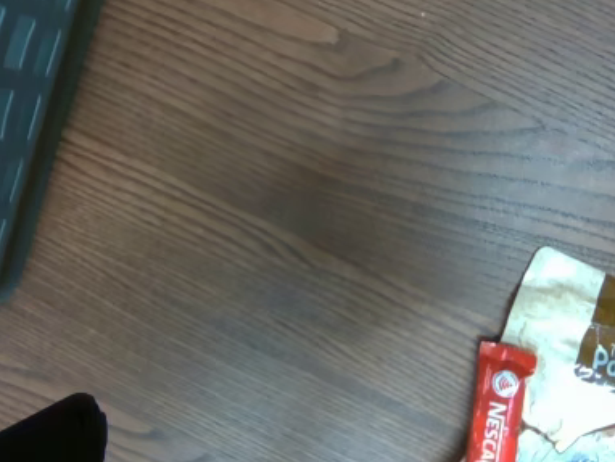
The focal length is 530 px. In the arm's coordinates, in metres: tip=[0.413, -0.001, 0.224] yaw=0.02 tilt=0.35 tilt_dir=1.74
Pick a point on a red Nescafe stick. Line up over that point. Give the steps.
Red Nescafe stick: pixel (504, 361)
Spot straight below the gripper: (391, 254)
Error right in the picture ≈ 0.069 m
Error up in the picture ≈ -0.060 m
Picture right, in the arm's axes = (cos(yaw), sin(yaw)) = (cos(0.02), sin(0.02)) = (1.000, 0.020)
Picture up, in the arm's axes = (-sin(yaw), cos(yaw)) = (-0.020, 1.000)
Move = error right × picture right + error up × picture up = 0.069 × (1.000, 0.020) + (-0.060) × (-0.020, 1.000) = (0.070, -0.059) m
Goal = tip + move = (0.413, -0.001) + (0.070, -0.059) = (0.483, -0.060) m
Length of the move = √(0.070² + (-0.059)²) = 0.092 m
Lined up before moving (within 0.02 m)? 0.092 ≥ 0.02, so no
